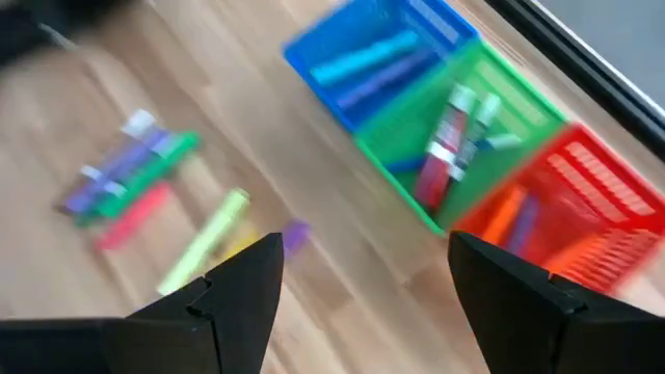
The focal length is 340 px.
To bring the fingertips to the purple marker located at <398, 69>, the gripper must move 5.2 cm right, 4.9 cm up and 28.4 cm forward.
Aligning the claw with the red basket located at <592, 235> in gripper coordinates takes 22.6 cm right and 9.5 cm down.
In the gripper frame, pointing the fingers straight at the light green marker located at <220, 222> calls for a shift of 12.6 cm left and 9.1 cm down.
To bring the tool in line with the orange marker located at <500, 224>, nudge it right.
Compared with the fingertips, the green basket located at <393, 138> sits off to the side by 4.5 cm right.
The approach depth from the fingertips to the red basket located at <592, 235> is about 18.2 cm.
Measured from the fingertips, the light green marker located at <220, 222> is 25.4 cm away.
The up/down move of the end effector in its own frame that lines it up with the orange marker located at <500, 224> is 8.5 cm down.
